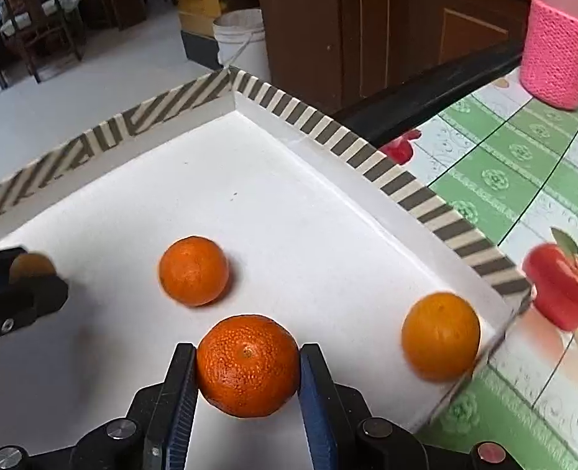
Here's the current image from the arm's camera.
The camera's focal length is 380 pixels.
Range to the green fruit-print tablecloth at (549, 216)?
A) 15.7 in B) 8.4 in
B
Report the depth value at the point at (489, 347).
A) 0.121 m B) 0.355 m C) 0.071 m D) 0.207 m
A
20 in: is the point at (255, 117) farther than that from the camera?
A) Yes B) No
B
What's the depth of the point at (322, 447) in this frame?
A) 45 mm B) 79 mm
B
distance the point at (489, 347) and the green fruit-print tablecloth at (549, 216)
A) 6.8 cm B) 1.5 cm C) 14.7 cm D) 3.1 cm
C
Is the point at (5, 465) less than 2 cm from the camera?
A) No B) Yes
A
